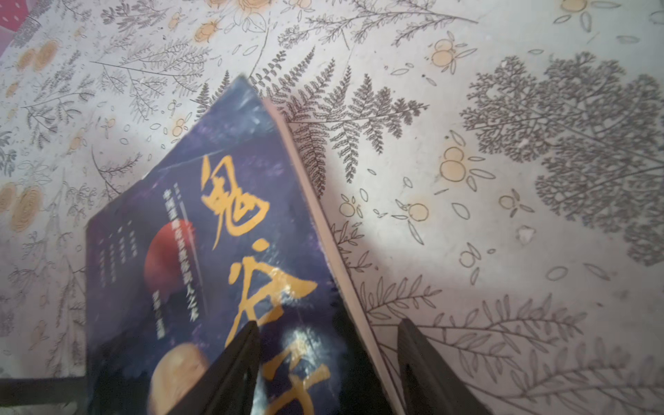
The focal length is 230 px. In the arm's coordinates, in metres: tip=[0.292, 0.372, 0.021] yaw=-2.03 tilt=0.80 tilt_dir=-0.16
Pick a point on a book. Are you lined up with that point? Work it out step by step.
Book: pixel (213, 251)
Where the gripper would land if it went straight down: (326, 335)
Gap right in the picture ≈ -0.055 m
Gap up in the picture ≈ 0.033 m
Picture right, in the arm's axes = (cos(yaw), sin(yaw)) = (cos(-2.03), sin(-2.03)) = (-0.443, -0.896)
Picture up, in the arm's axes = (-sin(yaw), cos(yaw)) = (0.896, -0.443)
Move = gap right * picture right + gap up * picture up = -0.055 * (-0.443, -0.896) + 0.033 * (0.896, -0.443) = (0.054, 0.035) m
Target = tip + move = (0.292, 0.372) + (0.054, 0.035) = (0.346, 0.407) m
Length of the move = sqrt(0.054^2 + 0.035^2) = 0.064 m
Lined up (within 0.02 m)? 0.064 >= 0.02, so no
